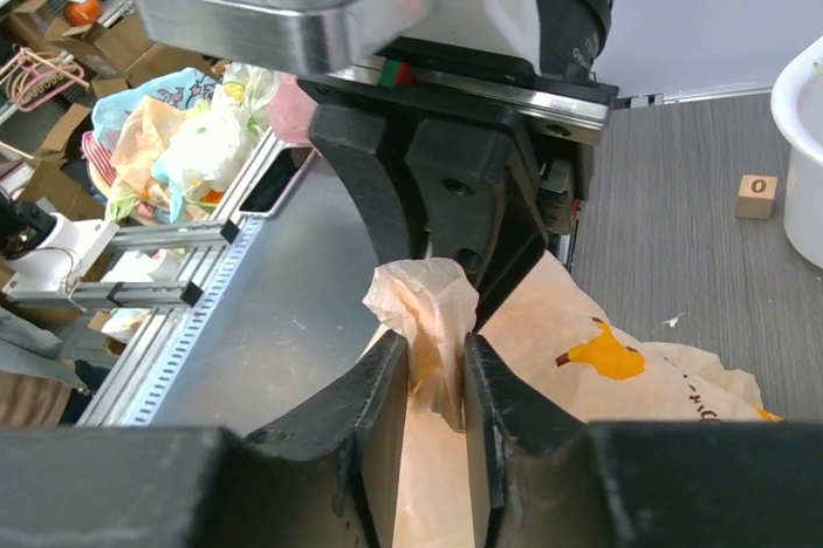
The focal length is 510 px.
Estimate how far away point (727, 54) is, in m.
0.642
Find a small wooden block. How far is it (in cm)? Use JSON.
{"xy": [758, 190], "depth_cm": 48.0}
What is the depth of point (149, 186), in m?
1.231
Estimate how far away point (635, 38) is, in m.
0.659
